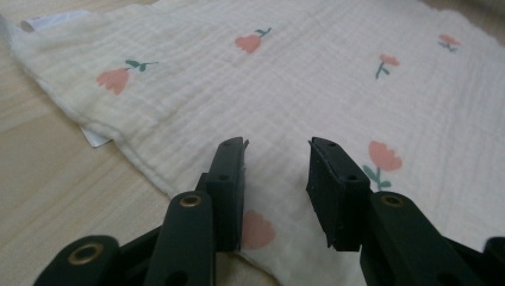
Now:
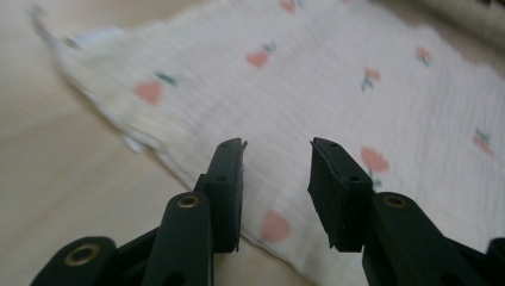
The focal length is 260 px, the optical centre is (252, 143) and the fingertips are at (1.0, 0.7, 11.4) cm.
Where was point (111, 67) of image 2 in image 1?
[72, 52]
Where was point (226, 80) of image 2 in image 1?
[210, 66]
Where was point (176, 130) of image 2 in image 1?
[143, 120]
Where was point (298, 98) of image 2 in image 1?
[296, 86]
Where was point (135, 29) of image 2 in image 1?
[104, 10]
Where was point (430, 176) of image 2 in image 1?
[456, 176]
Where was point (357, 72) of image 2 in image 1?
[370, 58]
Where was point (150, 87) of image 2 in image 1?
[117, 74]
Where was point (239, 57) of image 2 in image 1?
[227, 42]
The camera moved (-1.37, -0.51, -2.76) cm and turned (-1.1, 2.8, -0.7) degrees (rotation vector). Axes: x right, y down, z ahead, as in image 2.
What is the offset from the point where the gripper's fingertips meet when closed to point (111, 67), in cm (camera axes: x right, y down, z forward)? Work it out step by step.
Match in image 1: (72, 52)
Lens distortion: small
Corrected for the turn = (72, 52) rotated by (1.1, -2.8, 0.7) degrees = (52, 41)
Parallax in x = 52 − 111 = -59 px
Pixels from centre = 52 − 252 = -200 px
Depth = (focal length × move right − pixels from centre × move ahead) / parallax = (260 × (-1.37) − (-200) × (-2.76)) / (-59) = (-356.2 − 552) / (-59) = -908.2 / (-59) = 15.4 cm
Right of the camera = (x − centre x) × depth / focal length = (111 − 252) × 15.4 / 260 = -8.4 cm
Down from the camera = (y − centre y) × depth / focal length = (67 − 143) × 15.4 / 260 = -4.5 cm
Offset = (right, down, depth) − fingertips = (-8.4, -4.5, 15.4) − (1.0, 0.7, 11.4) = (-9.4, -5.2, 4.0) cm
Between the fingers? no
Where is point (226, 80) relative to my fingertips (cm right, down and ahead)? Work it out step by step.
Match in image 1: (210, 66)
Lens distortion: small
Corrected for the turn = (210, 66) rotated by (1.1, -2.8, 0.7) degrees = (198, 59)
Parallax in x = 198 − 226 = -28 px
Pixels from centre = 198 − 252 = -54 px
Depth = (focal length × move right − pixels from centre × move ahead) / parallax = (260 × (-1.37) − (-54) × (-2.76)) / (-28) = (-356.2 − 149.04) / (-28) = -505.24 / (-28) = 18.0 cm
Right of the camera = (x − centre x) × depth / focal length = (226 − 252) × 18.0 / 260 = -1.8 cm
Down from the camera = (y − centre y) × depth / focal length = (80 − 143) × 18.0 / 260 = -4.4 cm
Offset = (right, down, depth) − fingertips = (-1.8, -4.4, 18.0) − (1.0, 0.7, 11.4) = (-2.8, -5.1, 6.6) cm
Between the fingers? no
